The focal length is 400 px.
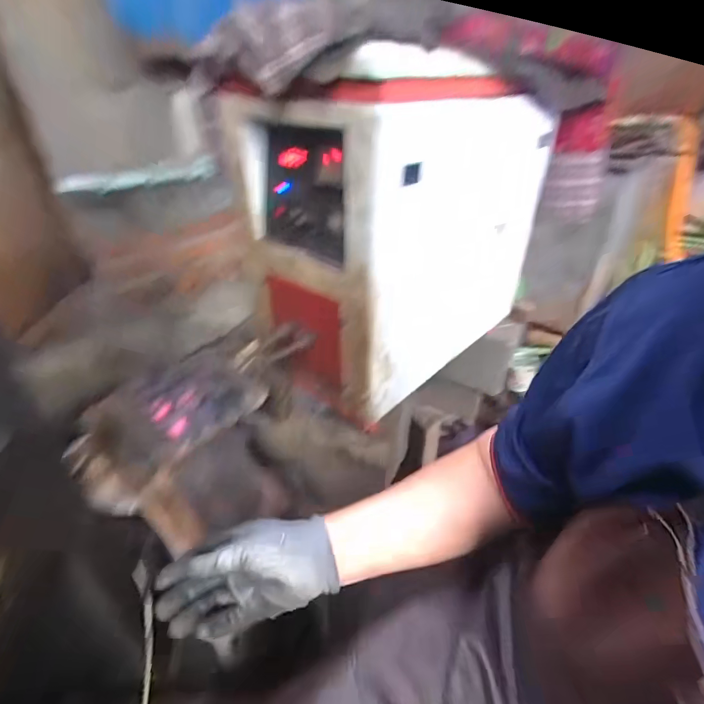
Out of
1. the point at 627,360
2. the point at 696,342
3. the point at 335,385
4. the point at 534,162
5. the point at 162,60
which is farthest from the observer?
the point at 162,60

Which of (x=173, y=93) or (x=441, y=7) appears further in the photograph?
(x=173, y=93)

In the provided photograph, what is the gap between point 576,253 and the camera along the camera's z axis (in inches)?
61.45

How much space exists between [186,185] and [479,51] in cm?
82.6

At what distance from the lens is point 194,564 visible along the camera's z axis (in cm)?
35.0

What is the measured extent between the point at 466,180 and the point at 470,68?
0.181 metres

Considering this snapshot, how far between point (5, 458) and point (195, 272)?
2.184 feet

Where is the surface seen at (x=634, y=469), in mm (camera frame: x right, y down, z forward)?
(145, 60, 204)

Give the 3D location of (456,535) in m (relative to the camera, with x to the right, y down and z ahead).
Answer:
(0.099, 0.173, 0.377)

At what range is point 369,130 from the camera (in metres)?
0.444

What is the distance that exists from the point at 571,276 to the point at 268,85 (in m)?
1.518

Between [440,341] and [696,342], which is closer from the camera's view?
[696,342]

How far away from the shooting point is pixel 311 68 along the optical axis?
1.369 ft

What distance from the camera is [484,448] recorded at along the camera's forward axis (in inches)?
15.84

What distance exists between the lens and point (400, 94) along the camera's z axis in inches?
19.13

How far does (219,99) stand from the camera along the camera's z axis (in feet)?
1.947

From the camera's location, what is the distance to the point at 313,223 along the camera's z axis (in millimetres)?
618

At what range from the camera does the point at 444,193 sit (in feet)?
2.106

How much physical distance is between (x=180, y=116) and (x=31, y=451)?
104.4 cm

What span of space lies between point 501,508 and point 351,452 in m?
0.412

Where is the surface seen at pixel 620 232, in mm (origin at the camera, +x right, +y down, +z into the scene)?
(1109, -496, 1649)

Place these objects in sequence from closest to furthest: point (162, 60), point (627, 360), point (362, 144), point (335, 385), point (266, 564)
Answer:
point (627, 360) → point (266, 564) → point (362, 144) → point (335, 385) → point (162, 60)

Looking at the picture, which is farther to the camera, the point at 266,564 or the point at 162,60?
the point at 162,60
